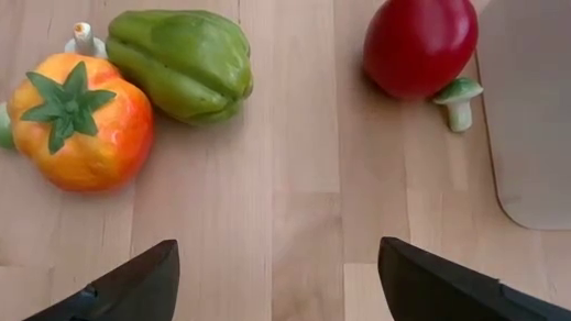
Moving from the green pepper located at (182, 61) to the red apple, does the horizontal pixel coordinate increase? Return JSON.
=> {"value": "yes"}
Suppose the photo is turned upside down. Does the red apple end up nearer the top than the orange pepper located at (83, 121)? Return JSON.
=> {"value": "no"}
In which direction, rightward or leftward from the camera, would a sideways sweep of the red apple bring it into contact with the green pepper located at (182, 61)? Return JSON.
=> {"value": "leftward"}
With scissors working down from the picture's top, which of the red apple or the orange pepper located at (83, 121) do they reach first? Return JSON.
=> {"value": "the red apple"}
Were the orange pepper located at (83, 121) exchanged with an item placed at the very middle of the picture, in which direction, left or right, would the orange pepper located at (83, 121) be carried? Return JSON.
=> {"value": "right"}
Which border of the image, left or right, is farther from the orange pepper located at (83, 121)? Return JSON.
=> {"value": "right"}
